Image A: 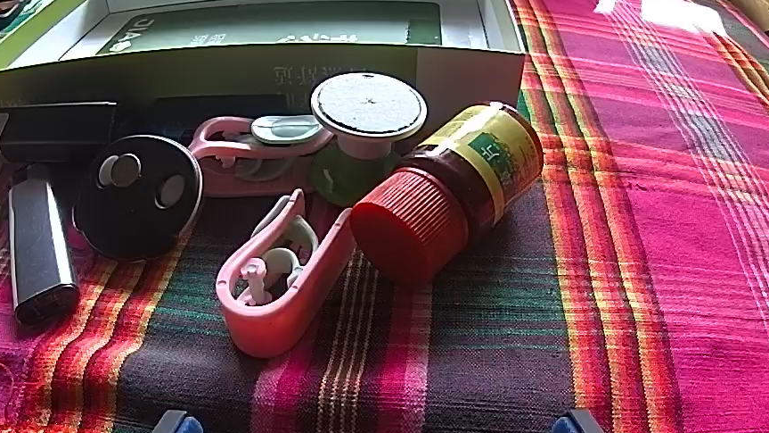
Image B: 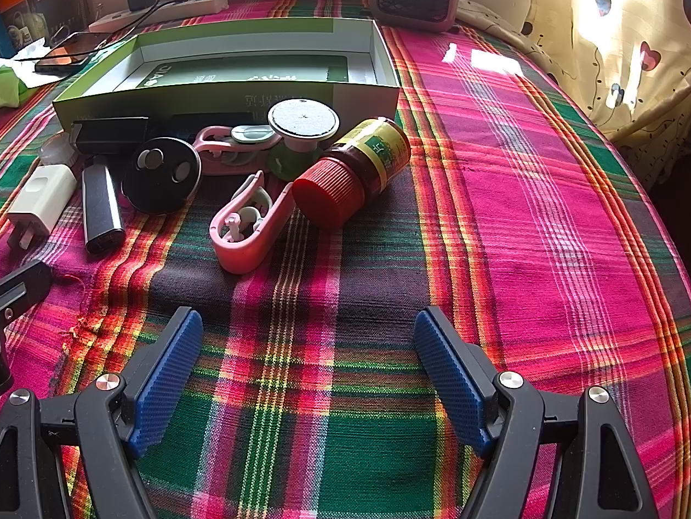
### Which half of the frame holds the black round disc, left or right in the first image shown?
left

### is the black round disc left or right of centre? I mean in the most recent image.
left

